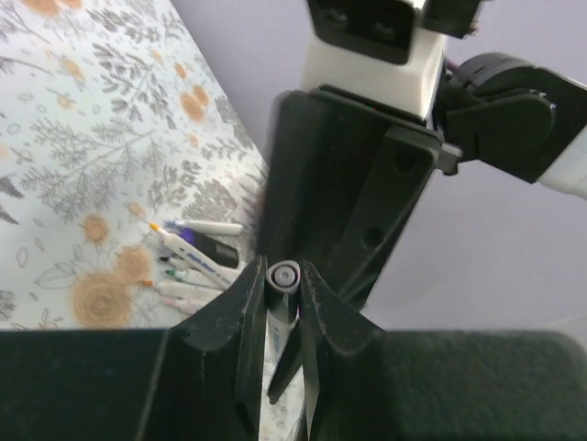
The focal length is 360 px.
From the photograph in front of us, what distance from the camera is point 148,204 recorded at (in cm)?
31.6

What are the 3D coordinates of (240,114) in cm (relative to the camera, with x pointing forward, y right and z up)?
(59.1, -7.5, 18.0)

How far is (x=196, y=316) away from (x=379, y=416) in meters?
0.061

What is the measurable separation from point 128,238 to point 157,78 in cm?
21.2

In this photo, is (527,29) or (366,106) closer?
(366,106)

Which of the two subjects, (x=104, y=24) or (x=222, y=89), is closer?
(x=104, y=24)

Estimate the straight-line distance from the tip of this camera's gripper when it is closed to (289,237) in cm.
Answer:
1.4

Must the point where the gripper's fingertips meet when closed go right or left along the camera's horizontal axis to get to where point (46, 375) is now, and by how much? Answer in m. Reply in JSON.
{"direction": "left", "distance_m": 0.020}

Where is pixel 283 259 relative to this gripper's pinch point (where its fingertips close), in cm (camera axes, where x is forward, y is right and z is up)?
(0.8, 0.0, 0.2)

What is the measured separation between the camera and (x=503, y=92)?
19.0cm

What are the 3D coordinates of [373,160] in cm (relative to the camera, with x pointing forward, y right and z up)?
(14.3, 3.5, 2.5)

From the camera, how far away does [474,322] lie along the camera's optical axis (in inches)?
25.85

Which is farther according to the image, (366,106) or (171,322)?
(171,322)

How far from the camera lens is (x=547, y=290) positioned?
1.945 ft

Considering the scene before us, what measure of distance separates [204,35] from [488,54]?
1.501ft

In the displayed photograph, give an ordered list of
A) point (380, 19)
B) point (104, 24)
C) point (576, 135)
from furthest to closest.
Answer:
point (104, 24)
point (576, 135)
point (380, 19)

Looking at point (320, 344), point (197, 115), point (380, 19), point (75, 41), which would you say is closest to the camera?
point (320, 344)

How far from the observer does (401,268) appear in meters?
0.648

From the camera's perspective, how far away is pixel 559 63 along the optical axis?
461 mm

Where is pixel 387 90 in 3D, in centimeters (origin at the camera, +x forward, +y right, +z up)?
(14.3, 4.0, 5.3)

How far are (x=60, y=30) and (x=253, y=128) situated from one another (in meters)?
0.324

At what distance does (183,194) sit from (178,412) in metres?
0.343

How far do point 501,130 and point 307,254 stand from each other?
0.417 ft

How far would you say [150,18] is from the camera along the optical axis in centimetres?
43.9

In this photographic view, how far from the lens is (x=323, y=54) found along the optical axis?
0.482 feet

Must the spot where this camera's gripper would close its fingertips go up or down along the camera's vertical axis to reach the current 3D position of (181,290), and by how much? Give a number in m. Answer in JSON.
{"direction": "down", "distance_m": 0.037}

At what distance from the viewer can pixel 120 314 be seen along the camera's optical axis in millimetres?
252
